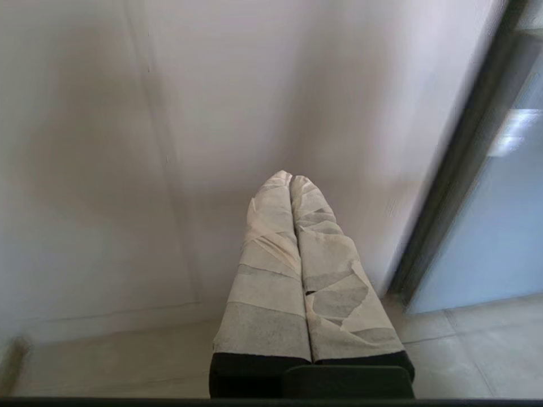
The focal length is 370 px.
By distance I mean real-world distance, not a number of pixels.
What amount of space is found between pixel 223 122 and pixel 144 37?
17.6 cm

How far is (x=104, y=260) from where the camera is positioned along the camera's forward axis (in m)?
0.801

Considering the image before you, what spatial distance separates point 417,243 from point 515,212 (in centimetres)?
22.7

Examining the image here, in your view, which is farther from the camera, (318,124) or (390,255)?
(390,255)

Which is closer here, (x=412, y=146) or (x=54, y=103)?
(x=54, y=103)

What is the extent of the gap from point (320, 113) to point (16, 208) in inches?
22.36

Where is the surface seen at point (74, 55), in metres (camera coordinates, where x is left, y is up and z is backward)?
(0.271, 0.203, -0.503)

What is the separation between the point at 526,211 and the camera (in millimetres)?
818

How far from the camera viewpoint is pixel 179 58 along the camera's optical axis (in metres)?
0.535

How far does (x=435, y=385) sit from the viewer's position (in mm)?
968

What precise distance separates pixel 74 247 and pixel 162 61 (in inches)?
17.51

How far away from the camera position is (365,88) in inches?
24.81

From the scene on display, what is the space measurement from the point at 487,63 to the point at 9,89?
2.474 ft

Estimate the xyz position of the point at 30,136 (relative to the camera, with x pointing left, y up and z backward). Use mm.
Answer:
(377, 105, -570)

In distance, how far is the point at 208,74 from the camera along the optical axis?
0.562 m

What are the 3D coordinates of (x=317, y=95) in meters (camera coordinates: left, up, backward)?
(-0.073, 0.178, -0.622)

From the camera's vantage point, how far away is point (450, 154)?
2.559ft

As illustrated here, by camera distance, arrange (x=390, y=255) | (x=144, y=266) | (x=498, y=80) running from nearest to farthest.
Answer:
(x=498, y=80) → (x=144, y=266) → (x=390, y=255)

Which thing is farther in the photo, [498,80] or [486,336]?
[486,336]

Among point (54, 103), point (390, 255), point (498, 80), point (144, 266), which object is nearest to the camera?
point (54, 103)

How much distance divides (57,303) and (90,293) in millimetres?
84

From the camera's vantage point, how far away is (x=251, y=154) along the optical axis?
68.0cm

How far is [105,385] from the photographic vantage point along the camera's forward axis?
92.3 cm
